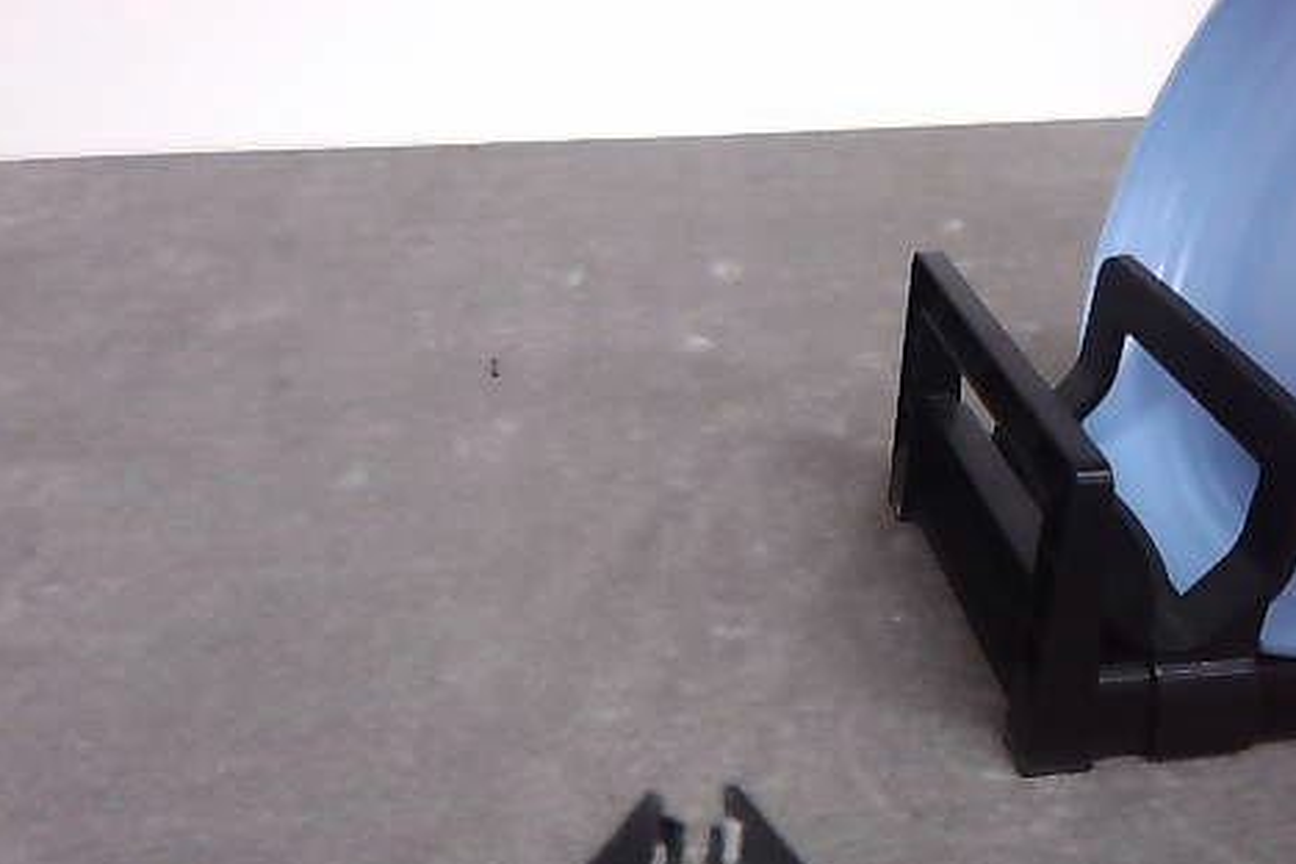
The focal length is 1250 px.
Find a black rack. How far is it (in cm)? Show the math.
Position in the image: (1114, 666)
Edges: (1189, 306), (1237, 749)
Size in pixels = √((1237 - 1189)² + (749 - 306)²) = 446 px
Real size ≈ 10.5 cm
Depth = focal length × real size / size in pixels = 1250 × 10.5 / 446 = 29.4 cm
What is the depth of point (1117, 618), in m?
0.298
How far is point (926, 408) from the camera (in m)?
0.354
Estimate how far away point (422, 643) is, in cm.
33.3
